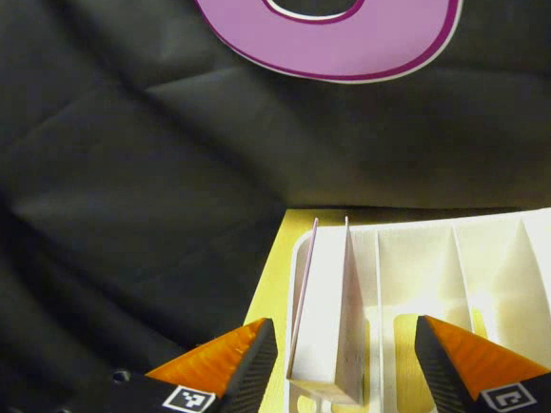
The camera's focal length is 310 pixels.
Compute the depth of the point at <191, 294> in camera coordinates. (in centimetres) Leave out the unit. 56.6
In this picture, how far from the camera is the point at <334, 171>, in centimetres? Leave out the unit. 41.3
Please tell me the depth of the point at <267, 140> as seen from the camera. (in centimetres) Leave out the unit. 38.8
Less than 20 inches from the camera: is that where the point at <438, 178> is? yes
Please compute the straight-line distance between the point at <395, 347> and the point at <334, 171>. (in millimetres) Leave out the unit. 293
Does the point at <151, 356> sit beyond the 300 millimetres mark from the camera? yes
